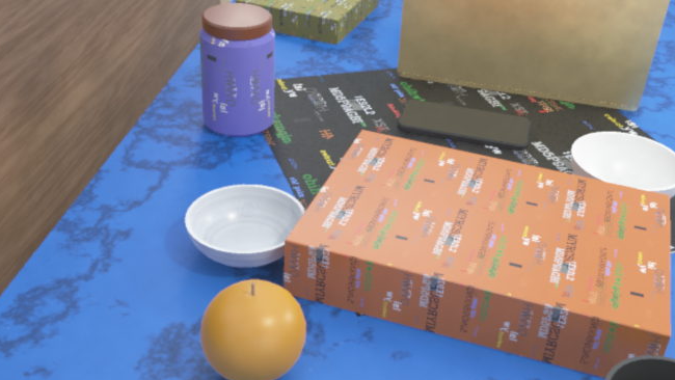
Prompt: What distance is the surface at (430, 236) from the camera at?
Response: It's 66.1 cm away.

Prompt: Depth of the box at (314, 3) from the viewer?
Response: Looks like 114.7 cm.

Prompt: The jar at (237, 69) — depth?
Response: Maybe 84.1 cm.

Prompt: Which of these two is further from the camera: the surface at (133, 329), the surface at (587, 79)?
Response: The surface at (587, 79) is the farther one.

